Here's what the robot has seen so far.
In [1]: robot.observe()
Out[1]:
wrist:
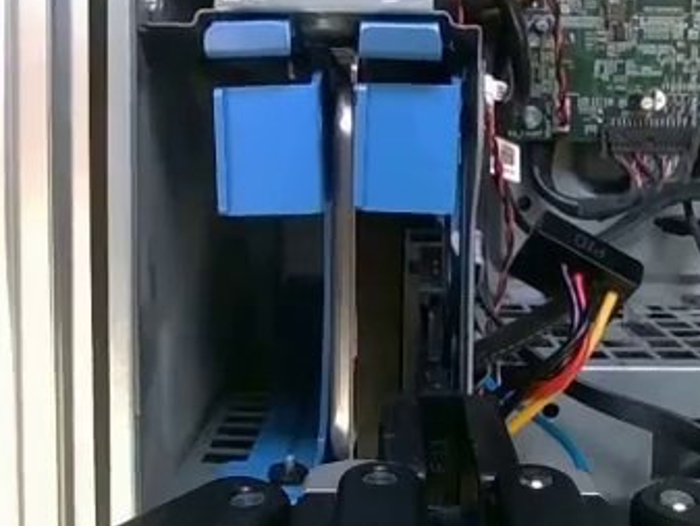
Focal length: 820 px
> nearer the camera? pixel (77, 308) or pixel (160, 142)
pixel (160, 142)
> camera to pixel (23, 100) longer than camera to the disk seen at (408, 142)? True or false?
true
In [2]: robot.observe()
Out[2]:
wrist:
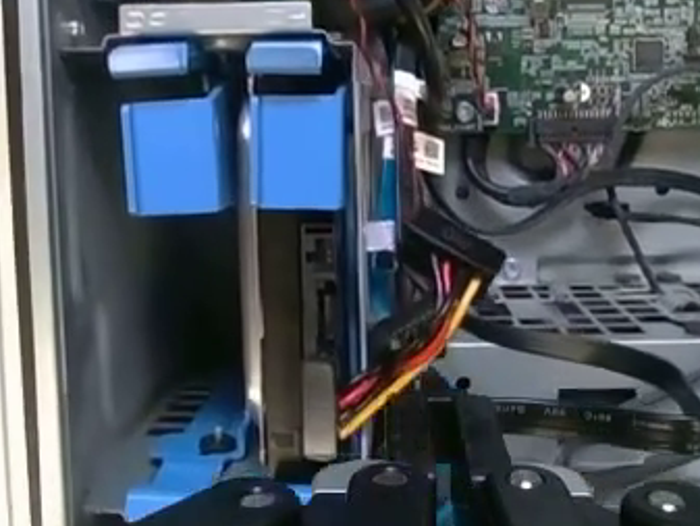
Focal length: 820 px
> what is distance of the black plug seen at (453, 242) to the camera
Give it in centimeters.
about 18.4 cm
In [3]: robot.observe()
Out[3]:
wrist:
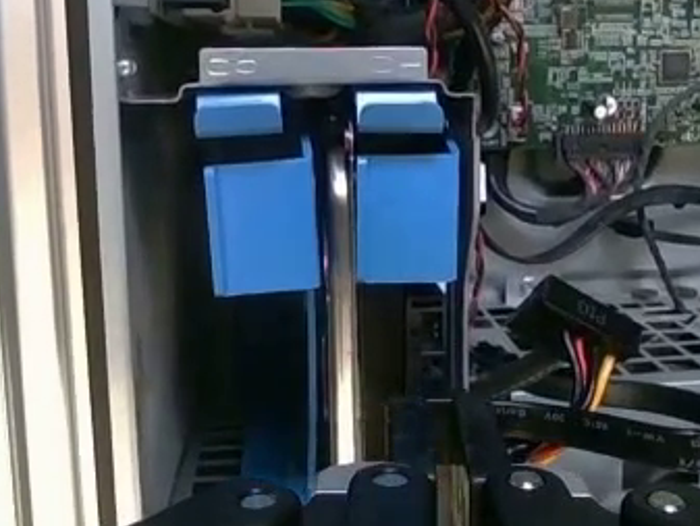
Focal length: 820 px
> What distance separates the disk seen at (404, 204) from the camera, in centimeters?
about 16.4 cm
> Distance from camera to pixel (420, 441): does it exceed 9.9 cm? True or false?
true
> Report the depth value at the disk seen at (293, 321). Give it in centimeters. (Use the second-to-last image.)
about 19.9 cm
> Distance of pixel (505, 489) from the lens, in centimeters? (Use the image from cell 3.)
about 11.4 cm
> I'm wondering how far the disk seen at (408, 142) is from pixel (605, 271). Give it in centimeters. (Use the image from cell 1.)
about 4.8 cm
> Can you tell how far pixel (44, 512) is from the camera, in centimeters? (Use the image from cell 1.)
about 35.1 cm
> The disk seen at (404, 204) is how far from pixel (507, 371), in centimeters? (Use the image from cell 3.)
about 5.2 cm
